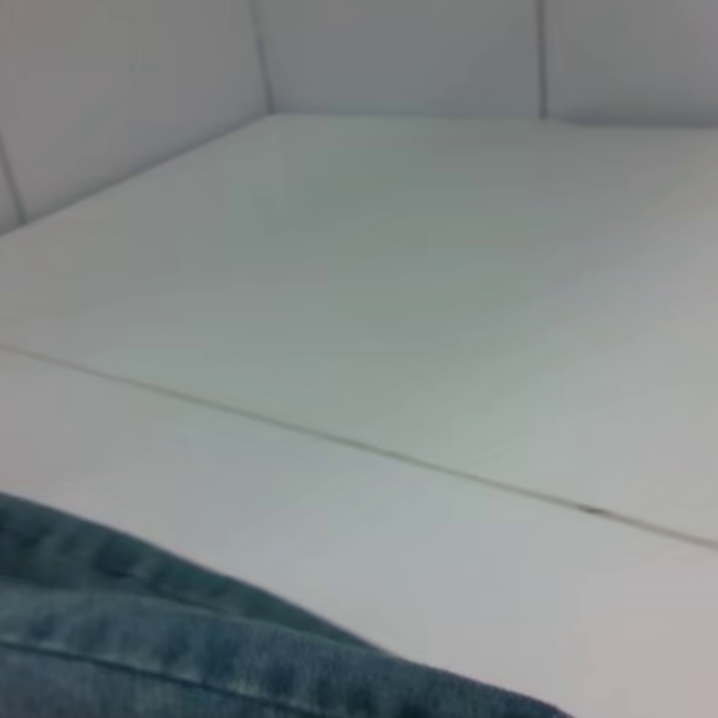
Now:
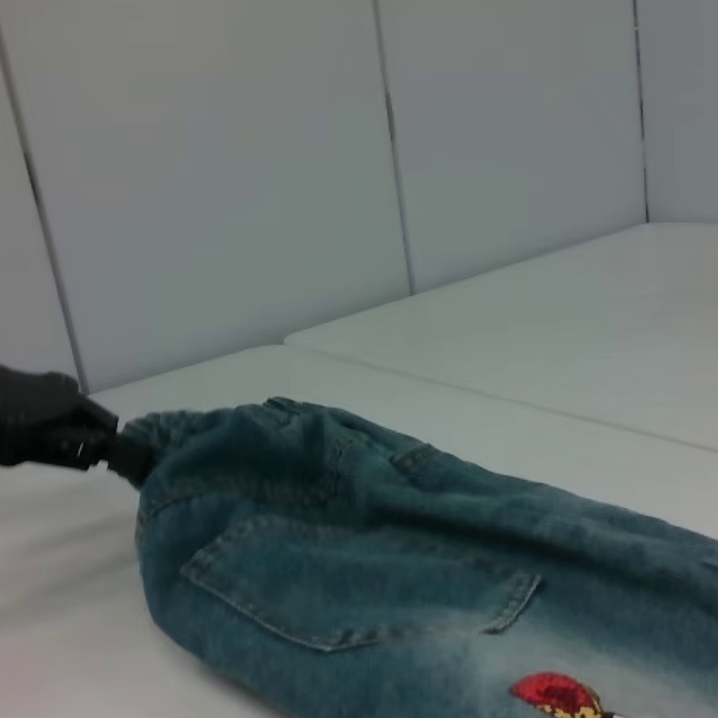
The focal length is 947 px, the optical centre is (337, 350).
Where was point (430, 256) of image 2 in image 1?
[37, 177]
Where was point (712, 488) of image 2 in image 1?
[275, 469]
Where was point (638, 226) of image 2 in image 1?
[261, 119]
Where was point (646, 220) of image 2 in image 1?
[269, 110]
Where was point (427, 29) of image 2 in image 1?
out of view
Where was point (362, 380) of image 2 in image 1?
out of view
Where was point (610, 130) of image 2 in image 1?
[218, 19]
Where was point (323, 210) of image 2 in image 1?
out of view
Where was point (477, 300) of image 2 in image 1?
[90, 227]
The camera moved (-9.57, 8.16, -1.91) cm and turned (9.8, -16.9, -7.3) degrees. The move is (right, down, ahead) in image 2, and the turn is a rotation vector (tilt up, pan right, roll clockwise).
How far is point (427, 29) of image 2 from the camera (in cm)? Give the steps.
In image 1: out of view, so can't triangulate
Estimated depth: about 99.5 cm
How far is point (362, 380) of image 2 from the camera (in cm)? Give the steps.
In image 1: out of view, so can't triangulate
Estimated depth: about 77.9 cm
